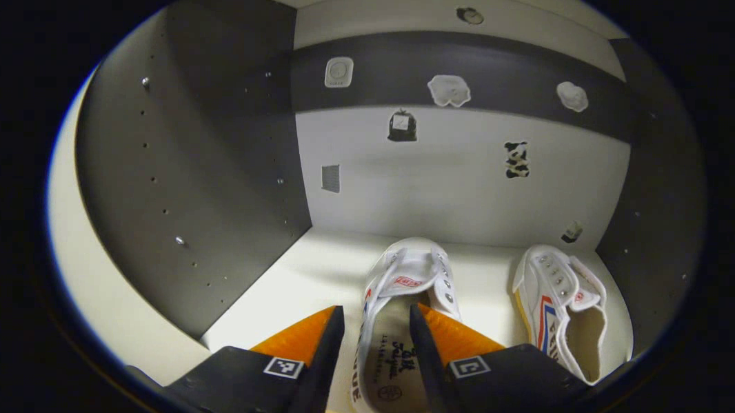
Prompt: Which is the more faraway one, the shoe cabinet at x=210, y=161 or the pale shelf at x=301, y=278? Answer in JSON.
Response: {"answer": "pale shelf"}

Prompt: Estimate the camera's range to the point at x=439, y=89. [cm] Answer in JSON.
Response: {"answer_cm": 19.2}

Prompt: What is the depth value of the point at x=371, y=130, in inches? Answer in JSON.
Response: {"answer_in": 9.4}

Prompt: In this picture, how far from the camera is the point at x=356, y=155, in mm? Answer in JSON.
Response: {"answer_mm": 262}

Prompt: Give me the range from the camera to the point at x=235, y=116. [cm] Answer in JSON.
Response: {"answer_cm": 17.7}

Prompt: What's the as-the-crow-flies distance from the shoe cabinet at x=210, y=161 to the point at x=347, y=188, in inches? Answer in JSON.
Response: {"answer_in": 7.0}

